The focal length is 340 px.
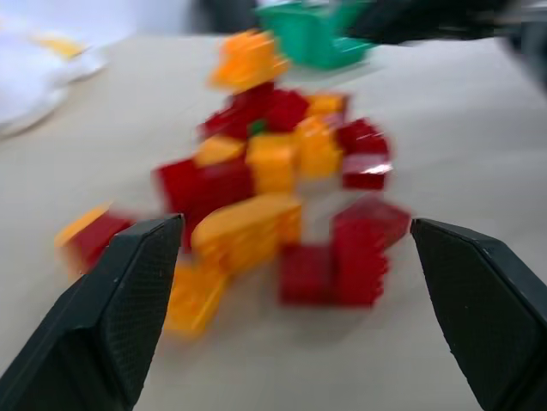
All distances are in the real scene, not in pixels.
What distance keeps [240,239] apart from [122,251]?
11.5 cm

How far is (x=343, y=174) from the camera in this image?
252 millimetres

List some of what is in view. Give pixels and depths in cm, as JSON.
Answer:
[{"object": "green block", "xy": [256, 128], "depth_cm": 28.1}]

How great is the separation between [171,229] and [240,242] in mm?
94

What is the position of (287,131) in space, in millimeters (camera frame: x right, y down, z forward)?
(11, -60, 275)

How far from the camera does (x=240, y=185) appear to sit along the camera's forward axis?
0.767ft

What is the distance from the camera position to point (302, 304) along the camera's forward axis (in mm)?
182

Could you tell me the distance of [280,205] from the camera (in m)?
0.19

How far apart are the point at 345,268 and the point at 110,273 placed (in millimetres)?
123

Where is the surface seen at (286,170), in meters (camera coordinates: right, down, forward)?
(0.009, -0.025, 0.243)

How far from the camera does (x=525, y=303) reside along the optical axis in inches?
2.36

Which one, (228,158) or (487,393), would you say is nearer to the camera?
(487,393)

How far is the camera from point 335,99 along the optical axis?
12.16 inches

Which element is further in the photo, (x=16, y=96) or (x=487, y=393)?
(x=16, y=96)

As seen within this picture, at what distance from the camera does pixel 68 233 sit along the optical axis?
0.649 feet

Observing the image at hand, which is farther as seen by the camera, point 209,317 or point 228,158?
point 228,158

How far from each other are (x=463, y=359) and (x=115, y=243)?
81 millimetres

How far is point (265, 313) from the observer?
0.18 m
